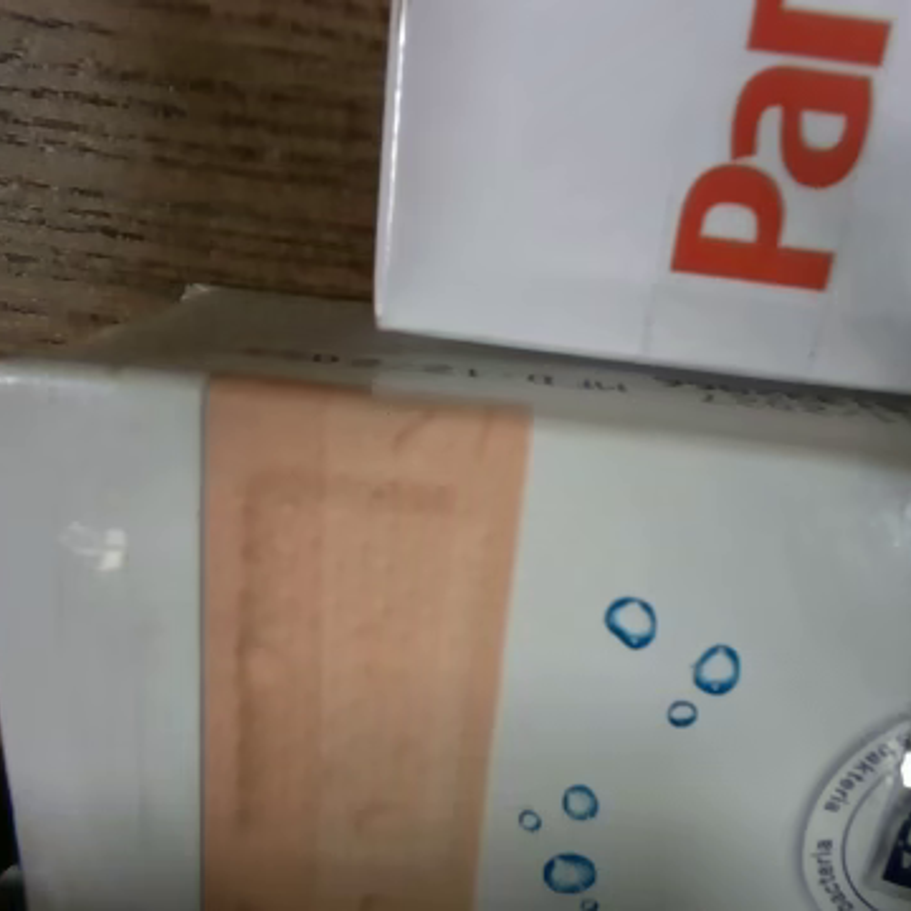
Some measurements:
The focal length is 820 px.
Looking through the camera, the white box near (616, 223) is about 0.06 metres away.
For the TCP to aim directly at the white box near (616, 223), the required in-plane correction is 0.01 metres right and 0.06 metres up.
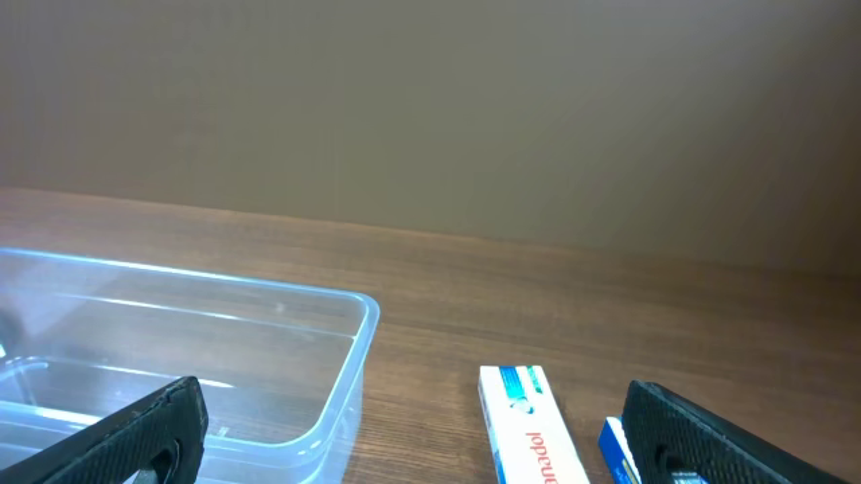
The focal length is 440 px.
Looking through the camera, the white box near (536, 457) is about 0.28 metres away.
For the TCP to aim directly at the white box near (536, 457), the required in-plane correction is 0.07 metres right and 0.17 metres down.
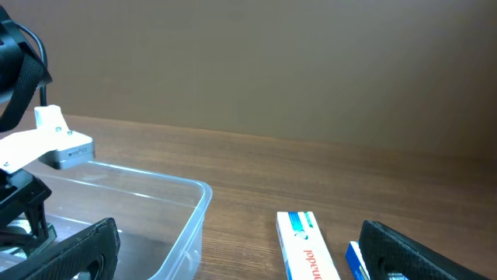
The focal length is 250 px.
Looking through the camera, the container near (156, 203) is about 0.32 metres away.
For the TCP to aim directly at the white box near (309, 264), the required in-plane correction is 0.07 metres right and 0.17 metres down.
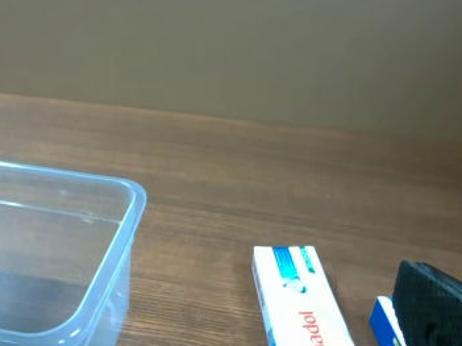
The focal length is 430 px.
Looking through the camera, the white box near (306, 328) is about 0.28 metres away.
For the TCP to aim directly at the white box near (306, 328), the required in-plane correction is 0.07 metres right and 0.17 metres down.
